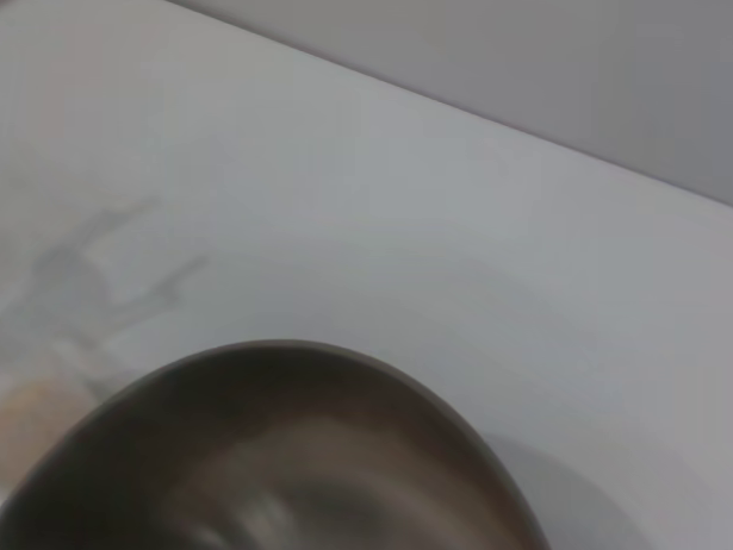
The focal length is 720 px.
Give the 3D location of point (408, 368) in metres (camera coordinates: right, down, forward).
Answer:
(0.021, 0.048, 0.366)

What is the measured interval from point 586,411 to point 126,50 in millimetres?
441

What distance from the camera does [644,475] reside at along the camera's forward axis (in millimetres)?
321

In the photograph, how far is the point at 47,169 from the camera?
0.507m

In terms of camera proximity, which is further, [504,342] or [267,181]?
[267,181]

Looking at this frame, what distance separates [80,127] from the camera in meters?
0.526

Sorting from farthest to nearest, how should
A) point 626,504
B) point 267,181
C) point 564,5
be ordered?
point 267,181, point 564,5, point 626,504

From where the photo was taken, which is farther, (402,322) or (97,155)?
(97,155)

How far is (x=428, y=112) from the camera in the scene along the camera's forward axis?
1.569ft

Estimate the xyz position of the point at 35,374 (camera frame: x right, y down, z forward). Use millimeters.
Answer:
(-180, 54, 399)

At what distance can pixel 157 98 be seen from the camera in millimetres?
529

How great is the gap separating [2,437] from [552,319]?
0.902 ft

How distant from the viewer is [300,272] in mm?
414

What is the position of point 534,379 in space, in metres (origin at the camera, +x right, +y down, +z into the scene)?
(0.082, 0.051, 0.354)

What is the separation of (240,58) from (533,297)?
299 mm

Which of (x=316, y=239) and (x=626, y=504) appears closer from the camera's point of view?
(x=626, y=504)

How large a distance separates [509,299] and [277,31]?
0.289m

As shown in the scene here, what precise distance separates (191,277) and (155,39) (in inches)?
9.71

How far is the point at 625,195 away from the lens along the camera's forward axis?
417 millimetres

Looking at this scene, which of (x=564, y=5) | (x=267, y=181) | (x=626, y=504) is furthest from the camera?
(x=267, y=181)

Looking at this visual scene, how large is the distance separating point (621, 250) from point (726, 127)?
0.082 metres

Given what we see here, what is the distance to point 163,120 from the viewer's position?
51.4 cm

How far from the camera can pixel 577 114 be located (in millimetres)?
428
